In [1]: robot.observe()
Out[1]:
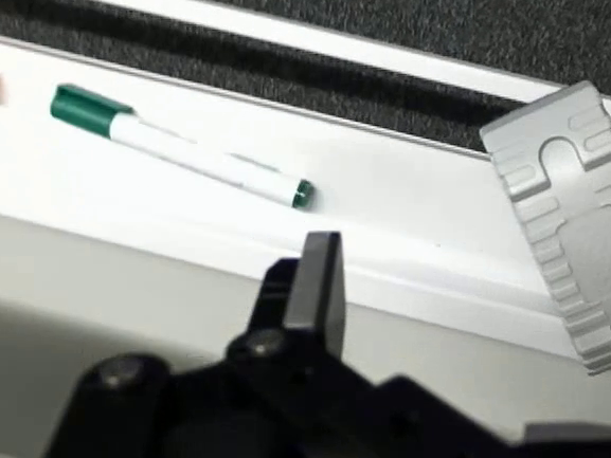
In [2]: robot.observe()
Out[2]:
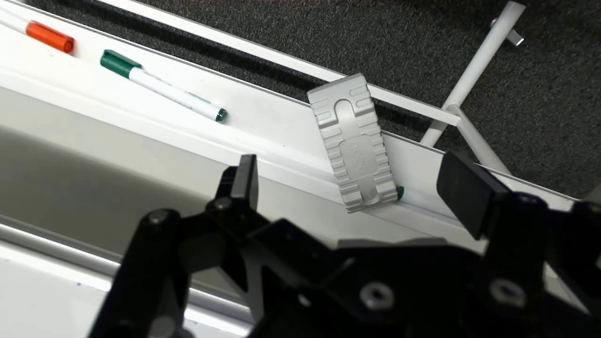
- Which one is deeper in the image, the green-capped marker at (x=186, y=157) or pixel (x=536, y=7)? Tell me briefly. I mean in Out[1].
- As for pixel (x=536, y=7) and the green-capped marker at (x=186, y=157), the farther away is pixel (x=536, y=7).
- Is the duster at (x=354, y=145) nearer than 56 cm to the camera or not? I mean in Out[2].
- yes
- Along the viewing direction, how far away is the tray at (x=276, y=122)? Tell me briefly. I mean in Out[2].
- The range from the camera to the tray at (x=276, y=122) is 33.6 cm.
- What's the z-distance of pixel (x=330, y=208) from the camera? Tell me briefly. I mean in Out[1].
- The distance from the camera to pixel (x=330, y=208) is 37.3 cm.
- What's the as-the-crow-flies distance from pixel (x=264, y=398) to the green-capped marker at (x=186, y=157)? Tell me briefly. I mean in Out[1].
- The real-world distance between pixel (x=264, y=398) and the green-capped marker at (x=186, y=157) is approximately 27.8 cm.
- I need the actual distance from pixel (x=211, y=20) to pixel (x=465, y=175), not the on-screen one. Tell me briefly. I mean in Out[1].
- A straight line from pixel (x=211, y=20) to pixel (x=465, y=175) would be 65.1 cm long.
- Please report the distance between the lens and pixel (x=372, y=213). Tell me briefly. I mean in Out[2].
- Along the camera's viewing axis, pixel (x=372, y=213) is 35.8 cm out.
